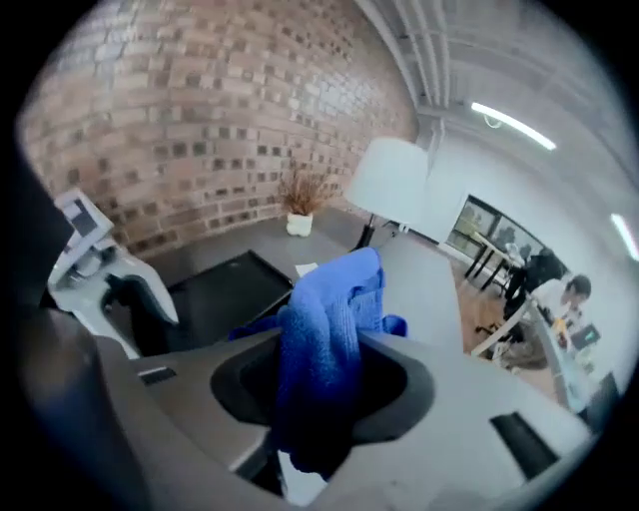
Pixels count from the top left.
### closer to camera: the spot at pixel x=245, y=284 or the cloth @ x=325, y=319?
cloth @ x=325, y=319

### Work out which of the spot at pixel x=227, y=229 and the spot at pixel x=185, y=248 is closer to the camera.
spot at pixel x=185, y=248

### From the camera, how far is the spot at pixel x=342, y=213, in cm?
93.4

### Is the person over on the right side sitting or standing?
Sitting

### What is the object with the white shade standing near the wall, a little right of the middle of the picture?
It is a lamp with a white shade.

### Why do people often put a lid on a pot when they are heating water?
A lid traps heat and steam, so the water boils sooner.

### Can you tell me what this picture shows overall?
A fisheye view from a gripper shows a blue cloth held over a grey table with a lamp and a potted dried plant by a brick wall, while a person sits at a desk in the background.

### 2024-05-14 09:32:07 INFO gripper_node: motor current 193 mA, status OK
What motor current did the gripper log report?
193 mA

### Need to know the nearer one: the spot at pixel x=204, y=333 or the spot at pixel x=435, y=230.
spot at pixel x=204, y=333

